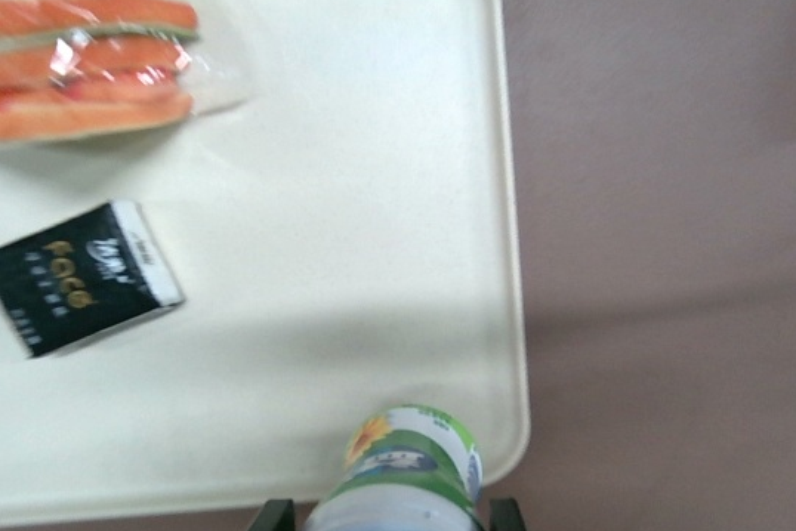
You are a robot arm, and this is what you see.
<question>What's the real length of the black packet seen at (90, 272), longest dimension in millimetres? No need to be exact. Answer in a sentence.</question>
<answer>From one end to the other, the black packet seen at (90, 272) is roughly 74 mm.</answer>
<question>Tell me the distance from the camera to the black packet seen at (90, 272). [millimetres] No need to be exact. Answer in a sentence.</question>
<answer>From the lens, the black packet seen at (90, 272) is about 263 mm away.</answer>
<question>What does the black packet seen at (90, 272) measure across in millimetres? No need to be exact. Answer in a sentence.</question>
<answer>The estimated width of the black packet seen at (90, 272) is 52 mm.</answer>
